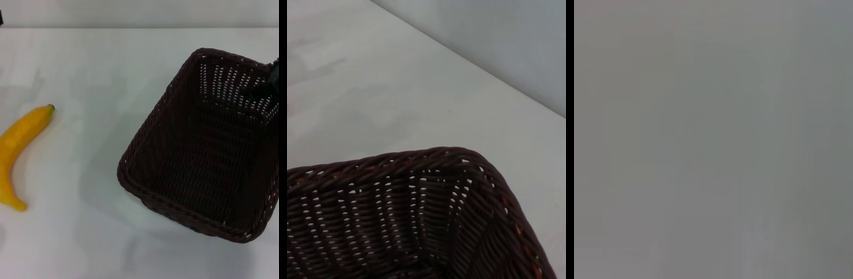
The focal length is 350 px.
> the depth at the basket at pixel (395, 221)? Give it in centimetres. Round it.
around 29 cm
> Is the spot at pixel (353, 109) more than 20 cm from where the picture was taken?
yes
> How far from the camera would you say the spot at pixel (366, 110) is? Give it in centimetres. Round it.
around 47 cm
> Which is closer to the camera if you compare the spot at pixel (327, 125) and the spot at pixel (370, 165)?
the spot at pixel (370, 165)
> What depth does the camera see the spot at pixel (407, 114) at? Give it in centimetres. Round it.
around 46 cm
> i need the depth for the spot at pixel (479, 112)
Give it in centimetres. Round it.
around 46 cm
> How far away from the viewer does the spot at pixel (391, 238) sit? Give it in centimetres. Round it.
around 30 cm
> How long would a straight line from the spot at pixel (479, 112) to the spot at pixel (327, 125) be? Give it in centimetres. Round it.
around 20 cm
